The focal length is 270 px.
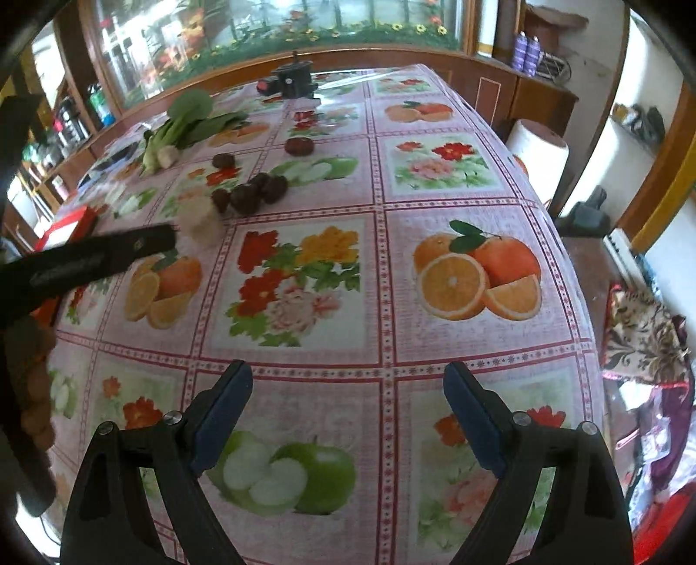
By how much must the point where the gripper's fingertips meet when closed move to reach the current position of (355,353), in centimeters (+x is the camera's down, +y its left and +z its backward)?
(-0.1, -0.4, -1.5)

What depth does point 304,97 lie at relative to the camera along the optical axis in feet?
1.182

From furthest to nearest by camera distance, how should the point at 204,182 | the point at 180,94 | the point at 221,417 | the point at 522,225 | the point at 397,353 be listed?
the point at 180,94
the point at 204,182
the point at 522,225
the point at 397,353
the point at 221,417

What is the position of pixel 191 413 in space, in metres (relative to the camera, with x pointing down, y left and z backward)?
(0.041, 0.051, -0.071)

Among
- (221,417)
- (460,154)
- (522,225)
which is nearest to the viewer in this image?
(221,417)

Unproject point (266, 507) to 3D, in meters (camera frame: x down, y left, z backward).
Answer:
(0.116, 0.042, -0.103)

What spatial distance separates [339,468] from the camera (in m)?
0.114

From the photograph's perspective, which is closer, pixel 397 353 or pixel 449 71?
pixel 397 353

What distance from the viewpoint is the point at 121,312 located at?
0.564ft

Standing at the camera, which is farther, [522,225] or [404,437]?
[522,225]

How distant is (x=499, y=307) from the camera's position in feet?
0.461

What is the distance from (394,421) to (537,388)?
0.268ft

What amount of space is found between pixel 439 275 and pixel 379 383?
75 millimetres

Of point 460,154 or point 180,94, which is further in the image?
point 180,94

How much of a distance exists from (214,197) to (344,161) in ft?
0.413

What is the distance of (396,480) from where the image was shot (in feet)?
0.349

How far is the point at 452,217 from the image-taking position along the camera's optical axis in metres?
0.181

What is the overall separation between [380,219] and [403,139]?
4.88 inches

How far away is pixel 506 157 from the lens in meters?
0.212

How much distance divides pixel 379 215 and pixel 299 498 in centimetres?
19.2

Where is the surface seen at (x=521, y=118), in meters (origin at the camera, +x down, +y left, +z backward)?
(-0.813, -0.833, -0.867)

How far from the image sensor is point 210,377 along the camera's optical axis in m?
0.144

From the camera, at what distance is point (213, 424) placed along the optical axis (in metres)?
0.073

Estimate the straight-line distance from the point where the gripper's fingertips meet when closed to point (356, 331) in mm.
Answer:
26

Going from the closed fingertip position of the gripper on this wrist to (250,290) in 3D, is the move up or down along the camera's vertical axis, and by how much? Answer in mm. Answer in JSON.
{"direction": "up", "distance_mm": 36}

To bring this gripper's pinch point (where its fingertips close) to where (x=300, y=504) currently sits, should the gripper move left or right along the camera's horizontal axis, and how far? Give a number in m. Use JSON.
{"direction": "left", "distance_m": 0.025}

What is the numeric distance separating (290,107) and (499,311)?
39.8 centimetres
